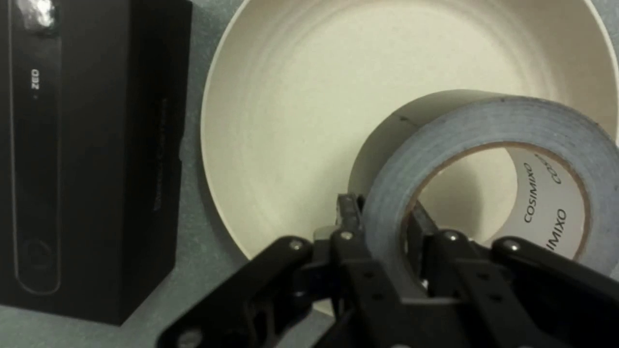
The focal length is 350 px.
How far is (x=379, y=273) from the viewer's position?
0.098 metres

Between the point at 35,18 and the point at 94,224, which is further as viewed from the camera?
the point at 94,224

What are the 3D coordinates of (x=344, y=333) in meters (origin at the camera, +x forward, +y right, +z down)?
(0.085, 0.008, 0.038)

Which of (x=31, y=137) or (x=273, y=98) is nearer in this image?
(x=31, y=137)

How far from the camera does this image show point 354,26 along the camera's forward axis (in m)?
0.234

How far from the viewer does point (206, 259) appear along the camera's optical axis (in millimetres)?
285

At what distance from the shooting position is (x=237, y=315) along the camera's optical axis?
8.9 centimetres

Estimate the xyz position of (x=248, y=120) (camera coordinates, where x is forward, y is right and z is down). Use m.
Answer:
(0.247, -0.044, -0.038)

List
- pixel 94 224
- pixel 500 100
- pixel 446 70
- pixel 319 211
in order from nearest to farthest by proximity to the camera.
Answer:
pixel 500 100 → pixel 94 224 → pixel 446 70 → pixel 319 211

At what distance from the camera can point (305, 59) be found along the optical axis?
0.240 metres

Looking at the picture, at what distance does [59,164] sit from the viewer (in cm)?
19.1

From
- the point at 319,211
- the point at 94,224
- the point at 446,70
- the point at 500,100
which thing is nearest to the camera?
the point at 500,100

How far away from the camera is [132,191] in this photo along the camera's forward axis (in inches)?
7.91

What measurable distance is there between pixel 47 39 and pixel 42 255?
0.393 ft

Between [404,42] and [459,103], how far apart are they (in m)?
0.114

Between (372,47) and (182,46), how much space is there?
0.125 metres

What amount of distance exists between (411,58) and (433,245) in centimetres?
15.3

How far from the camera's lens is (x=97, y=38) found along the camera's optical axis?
0.175 m

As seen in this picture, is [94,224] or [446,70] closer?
[94,224]

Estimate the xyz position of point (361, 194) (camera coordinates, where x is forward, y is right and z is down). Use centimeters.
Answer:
(15.7, 2.2, 0.8)

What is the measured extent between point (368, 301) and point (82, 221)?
0.180m

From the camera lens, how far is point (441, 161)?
5.36 inches

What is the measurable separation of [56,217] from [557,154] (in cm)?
24.6
